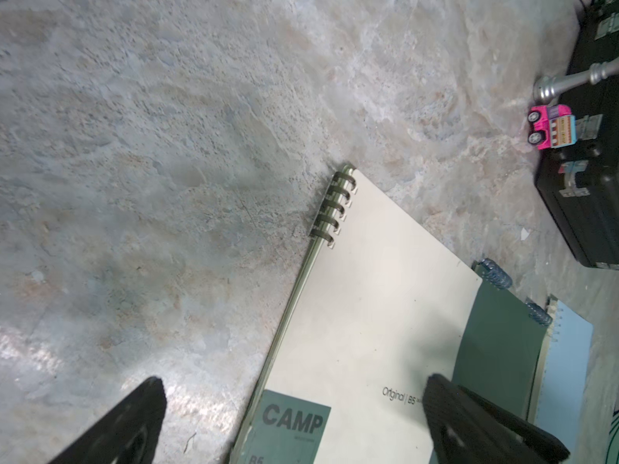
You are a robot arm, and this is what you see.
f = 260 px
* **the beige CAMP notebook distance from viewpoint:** 20cm
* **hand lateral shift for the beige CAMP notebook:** 7cm right
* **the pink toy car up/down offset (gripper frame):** 7cm up
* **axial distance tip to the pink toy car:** 25cm
